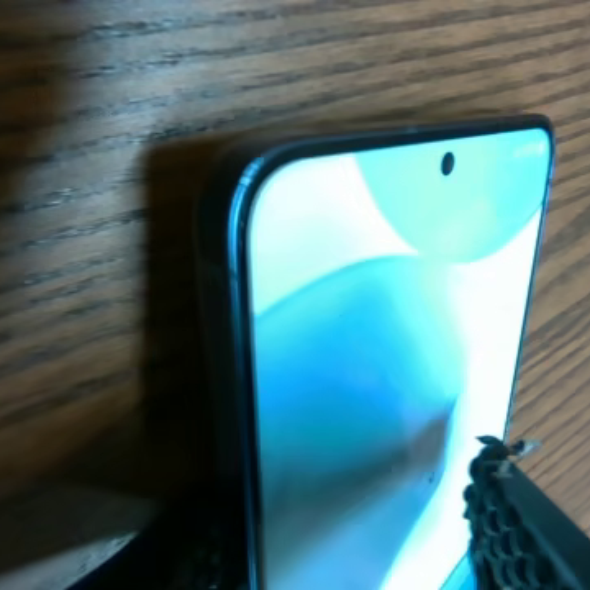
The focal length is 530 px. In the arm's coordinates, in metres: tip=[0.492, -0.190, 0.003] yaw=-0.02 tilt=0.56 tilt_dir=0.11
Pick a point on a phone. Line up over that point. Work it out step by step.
Phone: at (369, 228)
Spot straight below the gripper: (335, 484)
Gap right in the picture ≈ 0.002 m
Gap up in the picture ≈ 0.048 m
Picture right, in the arm's axes = (cos(yaw), sin(yaw)) = (cos(-0.02), sin(-0.02)) = (1.000, -0.020)
Picture up, in the arm's axes = (-sin(yaw), cos(yaw)) = (0.020, 1.000)
Move = gap right * picture right + gap up * picture up = 0.002 * (1.000, -0.020) + 0.048 * (0.020, 1.000) = (0.003, 0.048) m
Target = tip + move = (0.492, -0.190) + (0.003, 0.048) = (0.495, -0.142) m
Length of the move = sqrt(0.003^2 + 0.048^2) = 0.048 m
Lined up before moving (within 0.02 m)? 0.048 >= 0.02, so no
